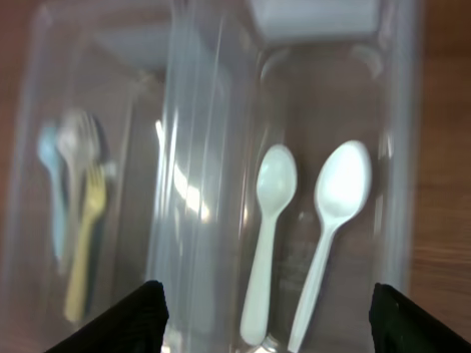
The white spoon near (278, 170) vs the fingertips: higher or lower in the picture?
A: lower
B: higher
B
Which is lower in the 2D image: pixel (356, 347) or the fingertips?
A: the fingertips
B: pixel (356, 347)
B
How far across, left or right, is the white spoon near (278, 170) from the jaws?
right: 0.8 centimetres
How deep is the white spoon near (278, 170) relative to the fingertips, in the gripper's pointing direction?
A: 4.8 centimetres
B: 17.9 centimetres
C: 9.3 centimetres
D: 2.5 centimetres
B
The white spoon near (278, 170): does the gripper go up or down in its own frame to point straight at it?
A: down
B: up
A
